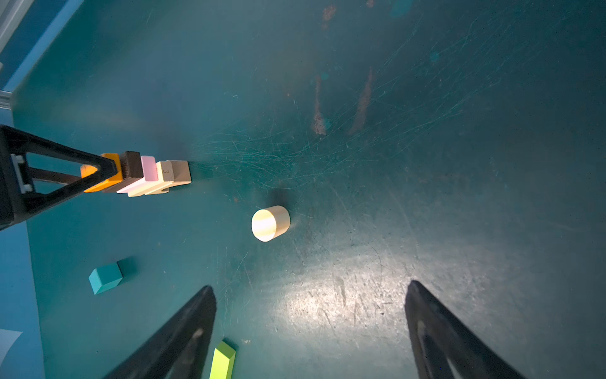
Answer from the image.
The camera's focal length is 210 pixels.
Input: Say whether the arm needs to shift left or right to align with the smooth tan cylinder.
Output: Left
Input: Say whether the arm needs to shift left or right to align with the lime green brick seen at x=224, y=357.
Output: Left
Input: Say whether the arm needs to shift left or right to align with the teal cube.
Output: Left
Input: How much higher or lower than the tool line is the lime green brick seen at x=224, y=357, as seen by the wrist camera? Answer in cm.
Output: Down: 22.0 centimetres
